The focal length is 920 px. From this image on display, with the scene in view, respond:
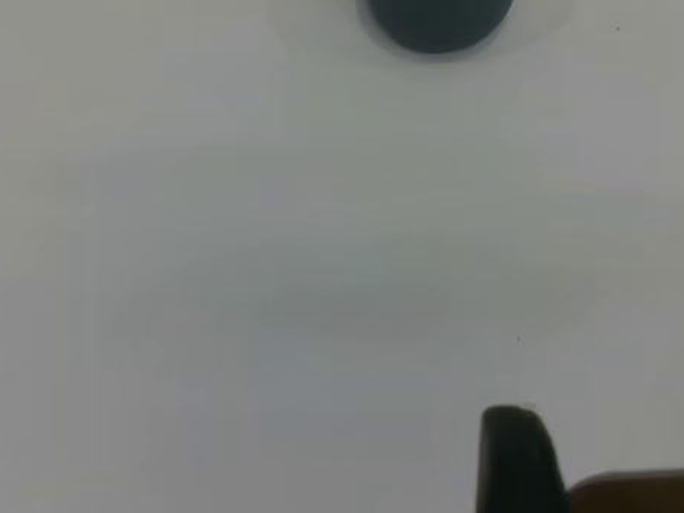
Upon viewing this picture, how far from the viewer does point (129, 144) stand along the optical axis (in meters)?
0.552

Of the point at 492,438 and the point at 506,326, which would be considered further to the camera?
the point at 506,326

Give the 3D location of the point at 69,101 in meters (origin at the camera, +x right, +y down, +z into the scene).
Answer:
(-0.165, -0.094, 0.567)

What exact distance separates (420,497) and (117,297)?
0.198 m

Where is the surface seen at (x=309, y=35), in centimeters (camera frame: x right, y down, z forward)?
(-2.0, -13.9, 57.8)

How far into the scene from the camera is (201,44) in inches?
22.79

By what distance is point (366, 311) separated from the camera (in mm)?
503

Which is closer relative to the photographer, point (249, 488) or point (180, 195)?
point (249, 488)

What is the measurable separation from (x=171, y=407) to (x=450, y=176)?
20.4 centimetres

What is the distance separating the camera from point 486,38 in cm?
56.9

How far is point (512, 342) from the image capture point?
19.33 inches

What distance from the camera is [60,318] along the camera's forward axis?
1.674 feet

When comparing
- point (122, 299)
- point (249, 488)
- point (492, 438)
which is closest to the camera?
point (492, 438)

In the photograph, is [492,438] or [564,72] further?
[564,72]

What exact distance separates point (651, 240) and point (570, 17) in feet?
0.515

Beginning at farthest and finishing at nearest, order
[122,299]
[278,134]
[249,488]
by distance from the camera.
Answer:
[278,134]
[122,299]
[249,488]

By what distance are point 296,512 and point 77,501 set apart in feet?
0.364

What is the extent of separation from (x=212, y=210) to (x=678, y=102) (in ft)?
0.927

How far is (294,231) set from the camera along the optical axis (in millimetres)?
524

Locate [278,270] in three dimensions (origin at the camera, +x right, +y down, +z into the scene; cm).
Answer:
(-3.6, 0.8, 51.5)

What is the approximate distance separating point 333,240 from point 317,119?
0.081 metres

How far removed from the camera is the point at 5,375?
1.636 ft

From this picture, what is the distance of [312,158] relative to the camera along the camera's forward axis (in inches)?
21.35
